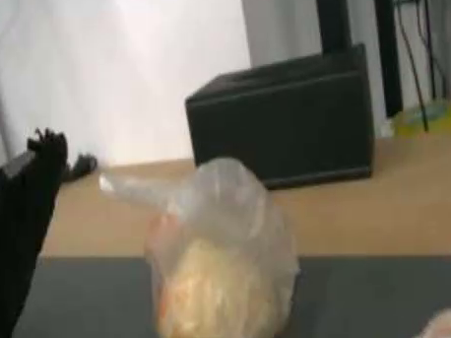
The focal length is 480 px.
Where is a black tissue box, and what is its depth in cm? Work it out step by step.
Position in the image: (294, 119)
Endpoints: (190, 133), (370, 110)
Span in pixels = √((370 − 190)² + (133 − 110)²) = 181 px
True span ≈ 20.8 cm
Distance = focal length × true span / span in pixels = 480 × 20.8 / 181 = 55.2 cm
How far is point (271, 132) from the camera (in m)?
0.55
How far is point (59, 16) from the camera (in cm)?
82.4
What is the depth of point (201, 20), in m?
0.72
